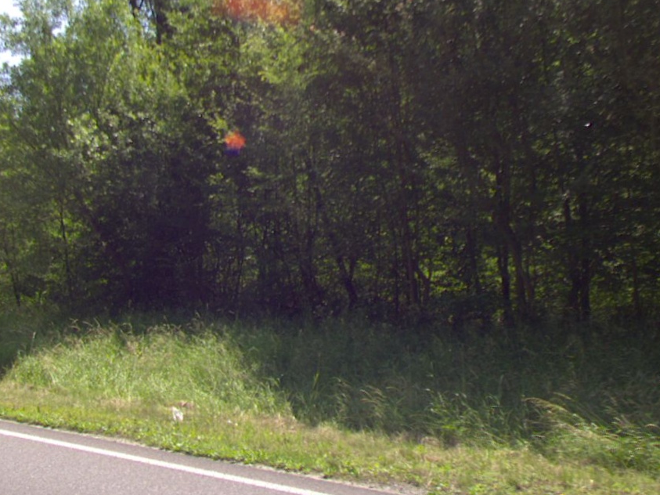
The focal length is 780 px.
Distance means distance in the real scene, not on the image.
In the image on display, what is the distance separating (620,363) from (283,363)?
431cm

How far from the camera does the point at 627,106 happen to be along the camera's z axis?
11434 millimetres

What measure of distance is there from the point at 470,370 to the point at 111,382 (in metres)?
4.84

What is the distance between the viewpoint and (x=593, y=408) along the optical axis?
27.2ft

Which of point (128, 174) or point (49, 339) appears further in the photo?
point (128, 174)

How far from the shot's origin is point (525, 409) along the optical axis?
330 inches

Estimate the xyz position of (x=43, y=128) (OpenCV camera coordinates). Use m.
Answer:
(-6.17, -2.50, 16.21)

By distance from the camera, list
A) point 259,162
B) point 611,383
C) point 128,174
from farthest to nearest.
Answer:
1. point 128,174
2. point 259,162
3. point 611,383

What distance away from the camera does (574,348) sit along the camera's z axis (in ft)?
34.7

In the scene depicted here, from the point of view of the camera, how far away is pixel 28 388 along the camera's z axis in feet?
35.6

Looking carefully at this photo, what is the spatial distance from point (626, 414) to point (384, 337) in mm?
4023

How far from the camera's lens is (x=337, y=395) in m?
10.1

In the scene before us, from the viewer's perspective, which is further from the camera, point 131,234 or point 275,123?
point 131,234

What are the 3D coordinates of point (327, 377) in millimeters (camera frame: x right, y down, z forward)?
(-49, 1731, 10743)

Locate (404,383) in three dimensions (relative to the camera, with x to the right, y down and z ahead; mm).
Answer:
(852, 1572, 9480)

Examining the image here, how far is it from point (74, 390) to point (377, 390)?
4267mm

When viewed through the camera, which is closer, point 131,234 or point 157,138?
point 157,138

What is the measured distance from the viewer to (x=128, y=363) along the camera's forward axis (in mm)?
12409

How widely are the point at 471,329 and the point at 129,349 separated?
517cm

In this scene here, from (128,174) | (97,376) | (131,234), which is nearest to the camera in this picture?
(97,376)

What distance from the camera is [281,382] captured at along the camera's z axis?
10793 mm

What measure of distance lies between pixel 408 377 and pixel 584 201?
169 inches

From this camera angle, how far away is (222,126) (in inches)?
575
